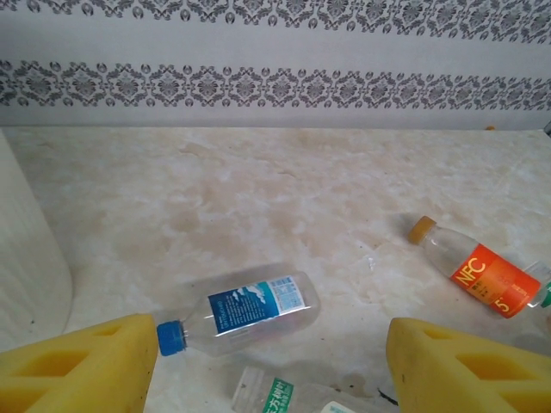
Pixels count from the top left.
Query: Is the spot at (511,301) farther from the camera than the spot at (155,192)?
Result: Nope.
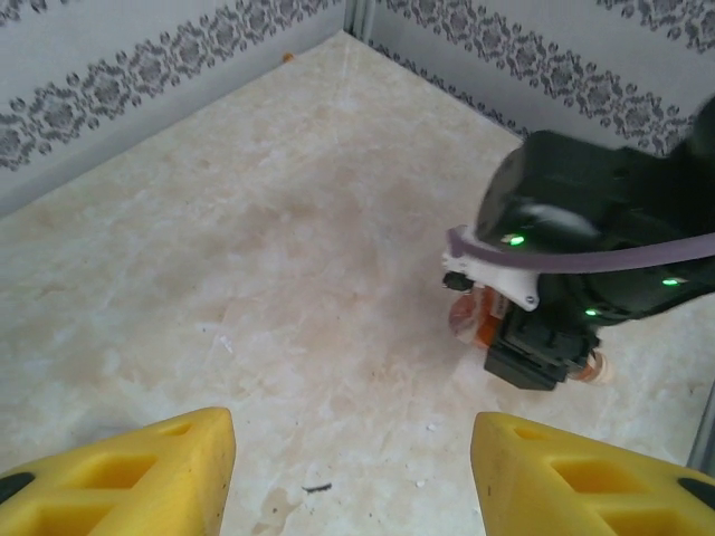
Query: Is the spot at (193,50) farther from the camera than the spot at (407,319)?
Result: Yep.
